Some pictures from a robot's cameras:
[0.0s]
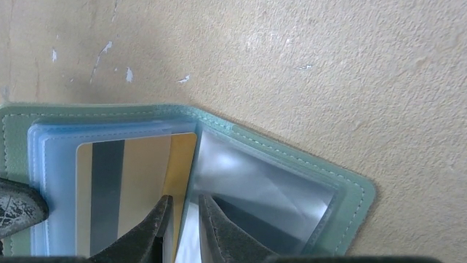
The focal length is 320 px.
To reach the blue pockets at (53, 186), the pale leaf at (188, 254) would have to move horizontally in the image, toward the left.
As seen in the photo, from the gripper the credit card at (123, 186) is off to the left.
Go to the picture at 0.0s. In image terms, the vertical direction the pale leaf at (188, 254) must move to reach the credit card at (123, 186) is up.
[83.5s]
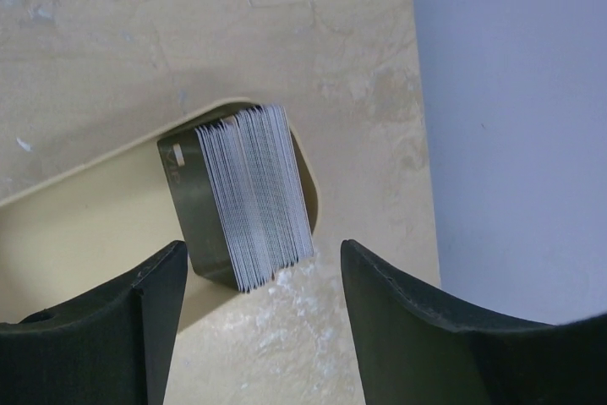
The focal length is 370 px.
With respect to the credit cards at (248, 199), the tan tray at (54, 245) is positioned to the left in the frame.
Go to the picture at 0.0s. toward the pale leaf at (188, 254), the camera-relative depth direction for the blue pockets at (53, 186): farther
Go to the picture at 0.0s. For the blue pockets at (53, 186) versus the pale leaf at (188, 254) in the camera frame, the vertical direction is up.
